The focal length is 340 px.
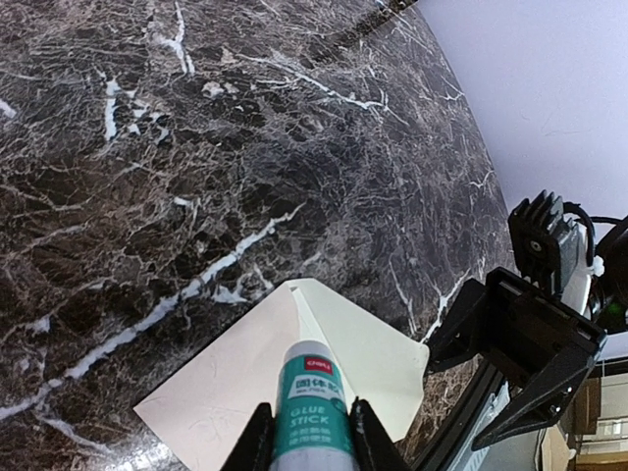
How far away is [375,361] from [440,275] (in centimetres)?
14.8

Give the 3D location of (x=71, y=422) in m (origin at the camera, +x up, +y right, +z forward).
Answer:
(-0.080, -0.101, 0.106)

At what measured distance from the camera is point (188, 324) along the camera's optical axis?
0.514ft

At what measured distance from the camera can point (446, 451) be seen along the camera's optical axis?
0.280m

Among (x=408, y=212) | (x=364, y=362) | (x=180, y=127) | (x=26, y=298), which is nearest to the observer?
(x=26, y=298)

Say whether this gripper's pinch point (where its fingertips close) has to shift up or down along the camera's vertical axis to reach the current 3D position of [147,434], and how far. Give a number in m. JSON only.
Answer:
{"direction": "down", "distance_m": 0.038}

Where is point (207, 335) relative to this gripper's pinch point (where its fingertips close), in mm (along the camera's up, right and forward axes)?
(4, -52, 69)

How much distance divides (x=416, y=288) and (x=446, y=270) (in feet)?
0.244

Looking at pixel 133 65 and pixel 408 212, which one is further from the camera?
pixel 408 212

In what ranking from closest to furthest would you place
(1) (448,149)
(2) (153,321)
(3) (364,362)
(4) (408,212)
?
(2) (153,321), (3) (364,362), (4) (408,212), (1) (448,149)

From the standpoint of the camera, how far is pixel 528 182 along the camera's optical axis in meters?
0.626

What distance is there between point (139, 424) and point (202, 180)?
0.132 metres

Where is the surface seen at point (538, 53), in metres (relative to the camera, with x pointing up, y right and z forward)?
(0.400, 0.508, 0.537)

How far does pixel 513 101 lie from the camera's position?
1.997 feet

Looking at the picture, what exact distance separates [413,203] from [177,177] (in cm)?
24.1

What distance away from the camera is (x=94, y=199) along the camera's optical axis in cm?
13.8

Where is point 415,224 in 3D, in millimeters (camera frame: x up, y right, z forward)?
(13, 109, 323)

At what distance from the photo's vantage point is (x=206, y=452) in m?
0.142

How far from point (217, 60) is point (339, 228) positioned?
149 millimetres

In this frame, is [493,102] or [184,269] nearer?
[184,269]

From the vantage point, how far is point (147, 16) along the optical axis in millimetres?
175

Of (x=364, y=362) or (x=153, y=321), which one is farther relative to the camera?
(x=364, y=362)

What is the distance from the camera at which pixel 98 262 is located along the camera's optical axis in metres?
0.134

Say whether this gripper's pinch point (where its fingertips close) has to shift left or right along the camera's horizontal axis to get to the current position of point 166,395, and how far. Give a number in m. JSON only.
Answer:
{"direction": "left", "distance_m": 0.068}

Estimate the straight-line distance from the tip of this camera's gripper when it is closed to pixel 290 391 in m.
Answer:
0.010

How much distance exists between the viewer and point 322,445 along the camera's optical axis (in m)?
0.068

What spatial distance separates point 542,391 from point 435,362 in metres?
0.078
